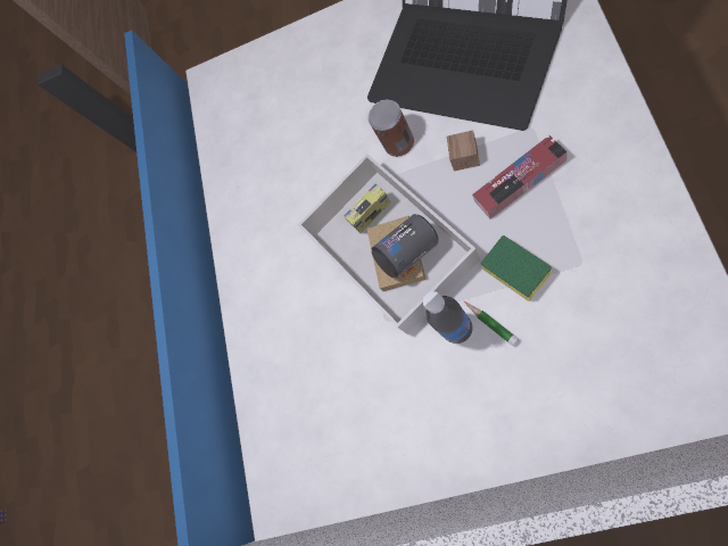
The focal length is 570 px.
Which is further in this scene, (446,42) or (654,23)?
(654,23)

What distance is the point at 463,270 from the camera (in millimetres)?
1065

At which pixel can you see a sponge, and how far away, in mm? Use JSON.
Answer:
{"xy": [516, 267], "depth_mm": 1030}

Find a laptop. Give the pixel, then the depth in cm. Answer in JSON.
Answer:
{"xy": [470, 58], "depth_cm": 120.3}

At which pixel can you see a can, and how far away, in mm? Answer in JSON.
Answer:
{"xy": [405, 246], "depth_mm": 1035}

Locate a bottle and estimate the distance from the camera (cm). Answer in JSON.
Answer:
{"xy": [447, 317], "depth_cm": 91.2}

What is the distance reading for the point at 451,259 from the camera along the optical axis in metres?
1.11

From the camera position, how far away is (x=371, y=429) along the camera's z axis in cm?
107.4

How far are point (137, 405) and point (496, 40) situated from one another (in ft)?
5.60

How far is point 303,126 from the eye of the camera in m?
1.30

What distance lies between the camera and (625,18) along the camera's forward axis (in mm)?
1892

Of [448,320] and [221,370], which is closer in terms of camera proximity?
[448,320]

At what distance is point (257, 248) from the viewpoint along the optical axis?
125.5 centimetres

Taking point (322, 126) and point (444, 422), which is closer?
point (444, 422)

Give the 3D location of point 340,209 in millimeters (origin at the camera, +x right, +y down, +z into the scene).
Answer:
(-49, -134, 1213)

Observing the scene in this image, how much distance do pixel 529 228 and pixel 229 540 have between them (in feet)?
2.66

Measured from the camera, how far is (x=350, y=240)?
3.894ft

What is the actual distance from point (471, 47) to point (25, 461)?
7.016 feet

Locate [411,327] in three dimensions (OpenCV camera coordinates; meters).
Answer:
(0.090, 0.102, 1.086)

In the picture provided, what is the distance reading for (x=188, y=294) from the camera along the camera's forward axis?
3.924 feet

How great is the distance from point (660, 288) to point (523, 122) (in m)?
0.40
